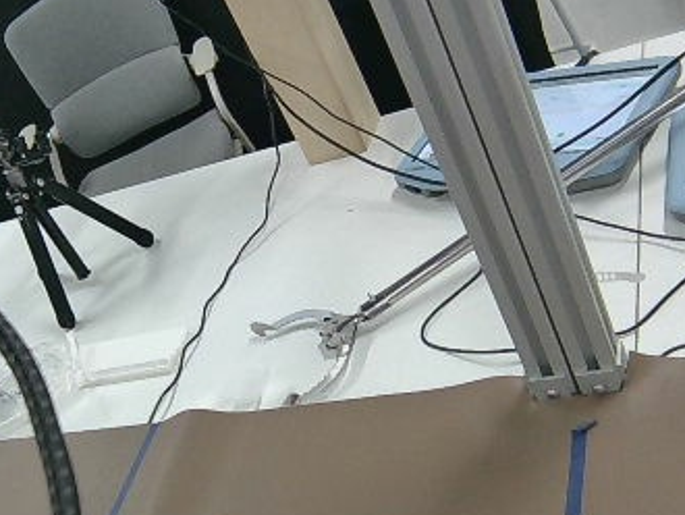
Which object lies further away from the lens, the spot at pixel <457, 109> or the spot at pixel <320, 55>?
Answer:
spot at pixel <320, 55>
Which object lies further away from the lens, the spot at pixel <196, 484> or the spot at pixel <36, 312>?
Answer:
spot at pixel <36, 312>
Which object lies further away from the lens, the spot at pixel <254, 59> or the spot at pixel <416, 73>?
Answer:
spot at pixel <254, 59>
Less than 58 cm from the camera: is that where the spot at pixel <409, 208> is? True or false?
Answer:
False
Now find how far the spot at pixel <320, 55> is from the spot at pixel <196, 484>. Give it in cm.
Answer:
70
